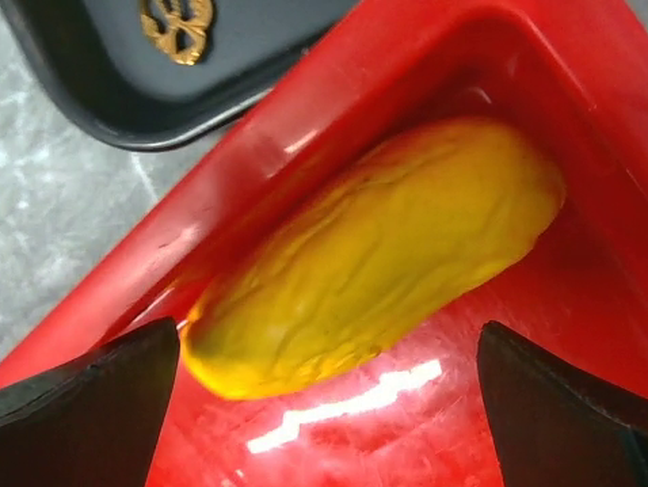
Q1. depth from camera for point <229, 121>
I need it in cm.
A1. 16.6cm

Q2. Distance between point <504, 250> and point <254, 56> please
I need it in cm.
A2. 10.0cm

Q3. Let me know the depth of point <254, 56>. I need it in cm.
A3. 17.3cm

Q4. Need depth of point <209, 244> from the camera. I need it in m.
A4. 0.110m

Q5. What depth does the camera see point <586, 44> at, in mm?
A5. 83mm

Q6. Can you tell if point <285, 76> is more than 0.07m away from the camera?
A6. yep

